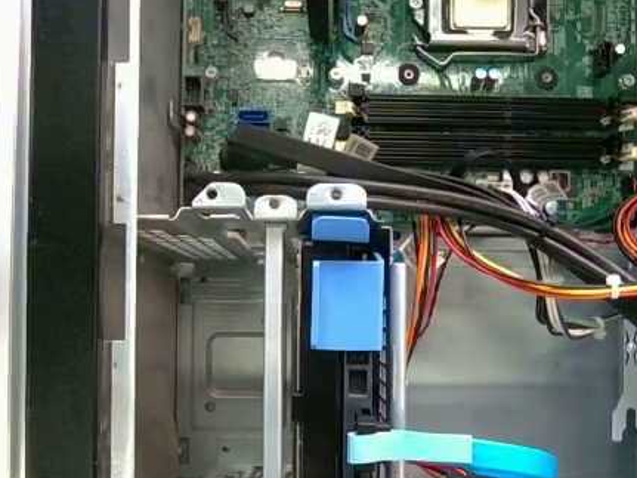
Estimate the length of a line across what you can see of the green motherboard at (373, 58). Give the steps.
Actual size: about 24.5 cm
Edge pixels: (185, 58), (636, 58)
Size in the image = 636 - 185 = 451 px
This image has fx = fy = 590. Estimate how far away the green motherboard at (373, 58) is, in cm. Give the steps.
Depth = focal length * actual size / size in the image = 590 * 24.5 / 451 = 32.1 cm
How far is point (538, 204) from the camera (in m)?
0.305
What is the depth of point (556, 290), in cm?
23.4
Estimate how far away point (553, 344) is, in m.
0.332
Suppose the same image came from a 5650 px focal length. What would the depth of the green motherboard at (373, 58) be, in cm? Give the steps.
Depth = focal length * actual size / size in the image = 5650 * 24.5 / 451 = 306.9 cm
